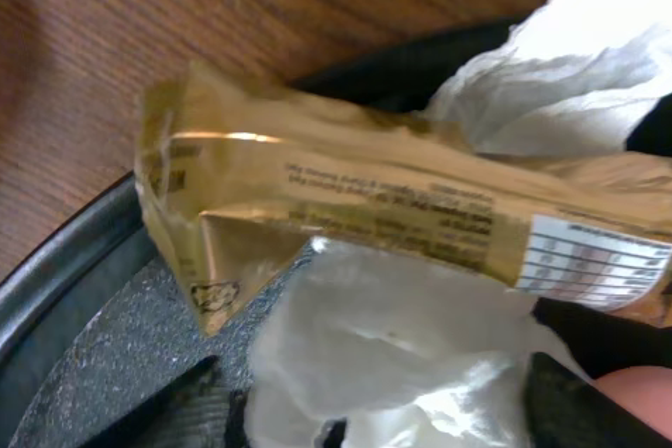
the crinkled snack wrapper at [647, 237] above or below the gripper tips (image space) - Above.
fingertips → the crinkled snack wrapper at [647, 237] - 6 centimetres.
